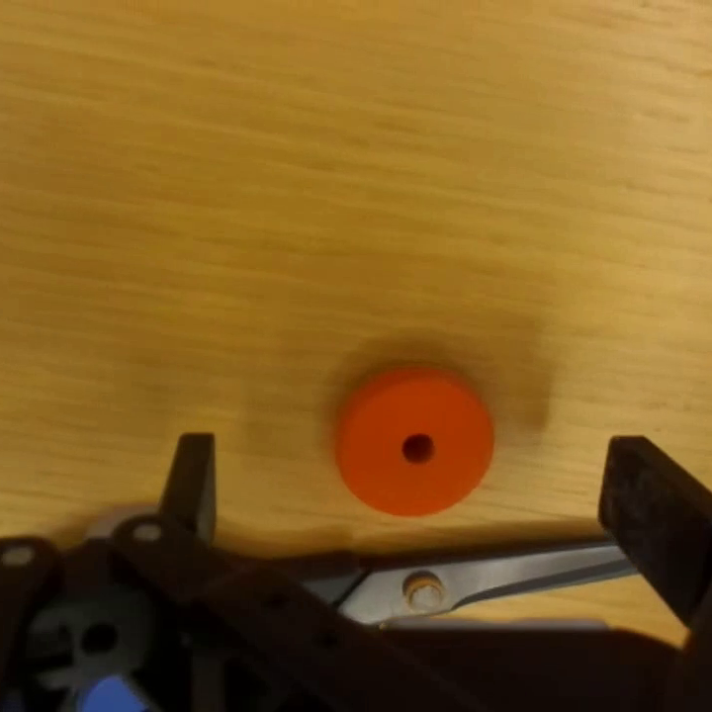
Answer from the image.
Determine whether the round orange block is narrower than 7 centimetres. yes
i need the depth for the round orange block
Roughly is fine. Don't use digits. seventeen centimetres
